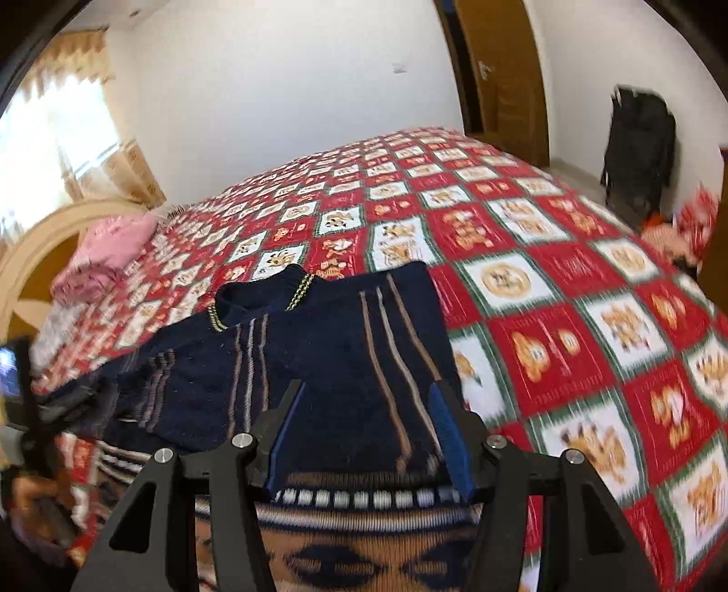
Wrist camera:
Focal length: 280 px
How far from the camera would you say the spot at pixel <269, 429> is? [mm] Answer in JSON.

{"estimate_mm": 82}

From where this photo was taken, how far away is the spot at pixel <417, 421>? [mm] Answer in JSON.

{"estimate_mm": 175}

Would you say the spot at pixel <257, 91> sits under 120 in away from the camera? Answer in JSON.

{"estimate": true}

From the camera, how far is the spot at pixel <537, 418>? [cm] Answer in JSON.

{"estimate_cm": 16.2}

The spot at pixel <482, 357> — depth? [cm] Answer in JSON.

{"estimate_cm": 21.2}

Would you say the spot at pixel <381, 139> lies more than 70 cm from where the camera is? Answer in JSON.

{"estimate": true}

